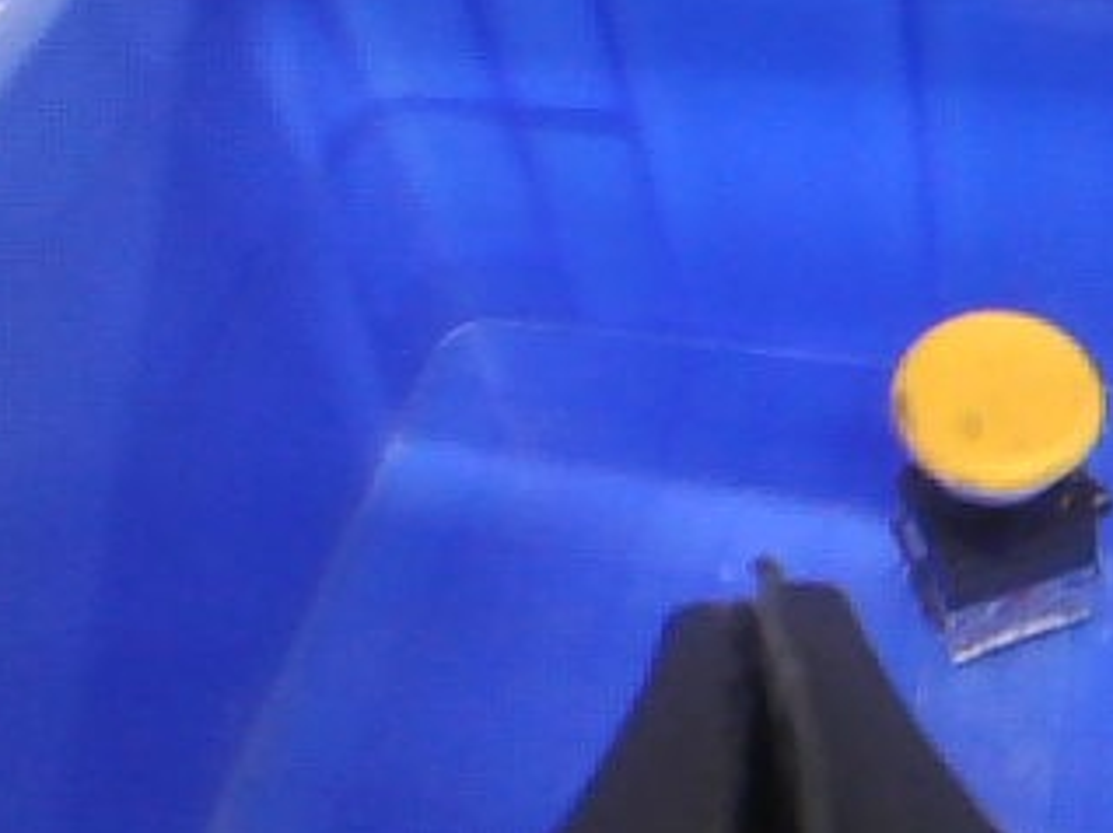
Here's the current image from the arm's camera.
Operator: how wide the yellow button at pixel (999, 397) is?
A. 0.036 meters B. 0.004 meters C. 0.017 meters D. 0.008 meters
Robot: A
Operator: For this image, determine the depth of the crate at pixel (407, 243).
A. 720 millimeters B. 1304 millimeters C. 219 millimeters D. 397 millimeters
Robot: D
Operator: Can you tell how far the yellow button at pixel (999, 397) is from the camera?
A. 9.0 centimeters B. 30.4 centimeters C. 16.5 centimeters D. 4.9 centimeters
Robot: B
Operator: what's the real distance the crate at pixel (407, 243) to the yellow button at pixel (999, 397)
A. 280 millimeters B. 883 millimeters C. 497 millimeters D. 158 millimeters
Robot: D
